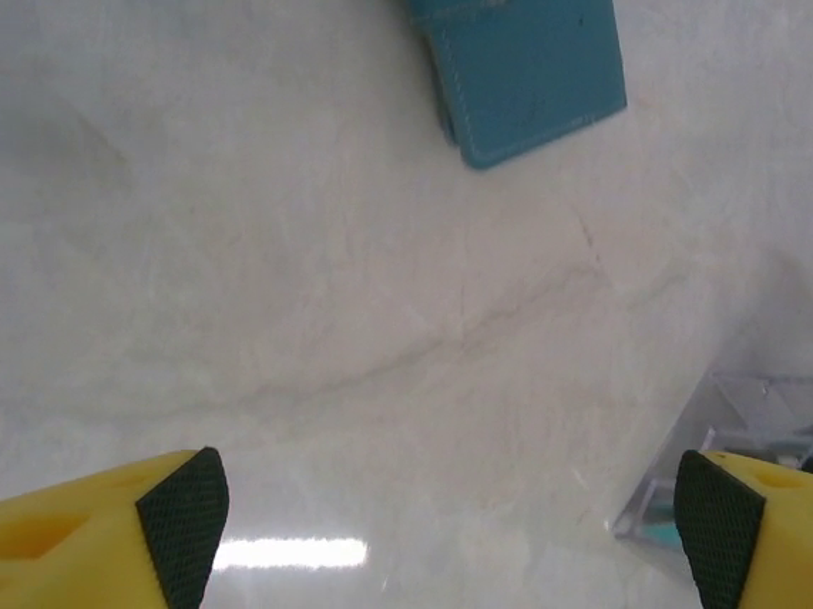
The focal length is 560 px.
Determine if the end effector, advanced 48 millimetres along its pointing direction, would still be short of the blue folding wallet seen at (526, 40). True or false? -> True
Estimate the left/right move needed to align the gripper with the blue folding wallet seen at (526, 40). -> Right: 0.9 inches
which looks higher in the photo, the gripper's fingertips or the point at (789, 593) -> The gripper's fingertips
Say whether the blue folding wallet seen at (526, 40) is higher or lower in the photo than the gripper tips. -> Higher
